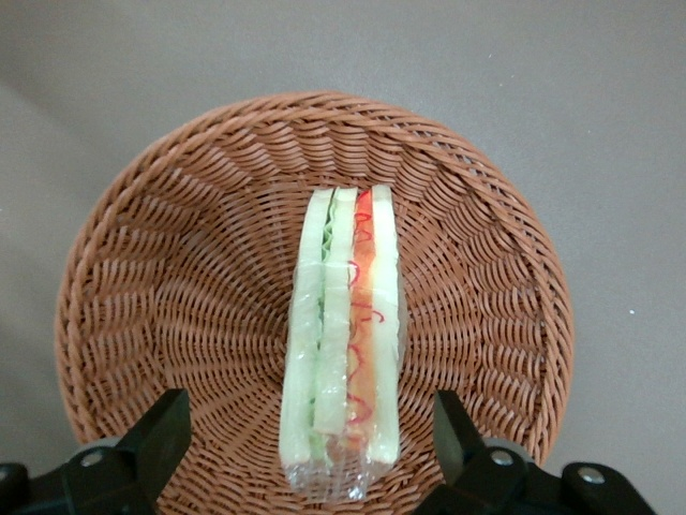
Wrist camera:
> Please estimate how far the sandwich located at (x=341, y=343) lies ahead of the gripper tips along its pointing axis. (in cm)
Approximately 1.9 cm.
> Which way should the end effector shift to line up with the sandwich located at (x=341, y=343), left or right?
right
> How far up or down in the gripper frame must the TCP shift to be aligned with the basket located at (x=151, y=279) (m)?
0.024 m up.
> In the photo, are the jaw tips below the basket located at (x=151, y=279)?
Yes.
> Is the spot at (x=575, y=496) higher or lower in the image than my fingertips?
Lower.
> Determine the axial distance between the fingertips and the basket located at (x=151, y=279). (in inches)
Approximately 4.4 in.
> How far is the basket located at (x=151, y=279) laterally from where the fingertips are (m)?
0.113 m left.
